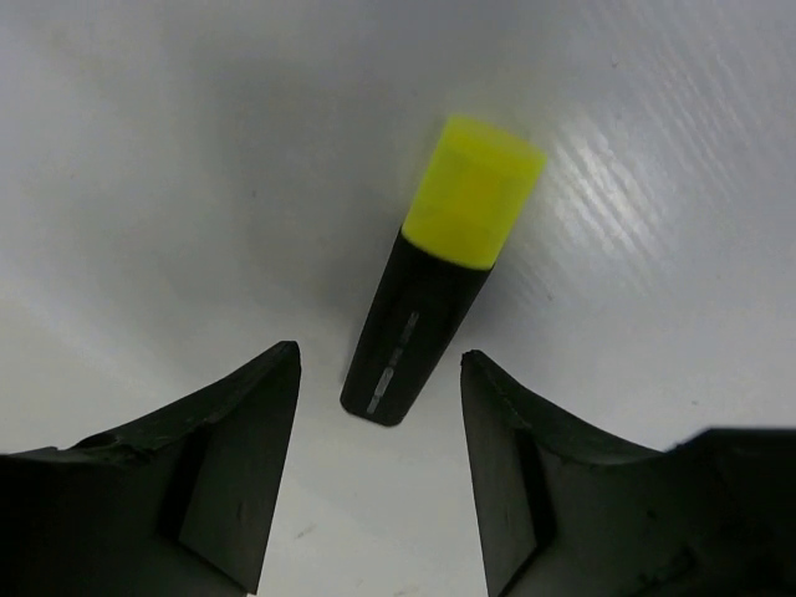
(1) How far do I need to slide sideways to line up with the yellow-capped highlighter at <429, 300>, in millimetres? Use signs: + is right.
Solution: 15
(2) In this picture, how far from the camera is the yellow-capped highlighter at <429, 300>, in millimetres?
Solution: 136
